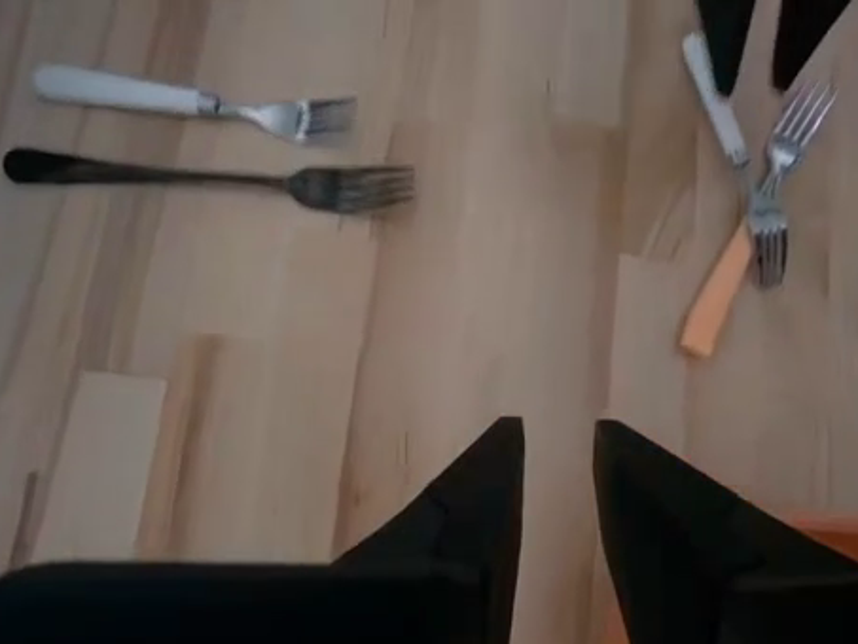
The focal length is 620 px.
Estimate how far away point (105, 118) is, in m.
0.33
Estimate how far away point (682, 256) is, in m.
0.37
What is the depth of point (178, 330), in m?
0.32
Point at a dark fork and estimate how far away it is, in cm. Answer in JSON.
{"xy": [364, 188], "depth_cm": 34.6}
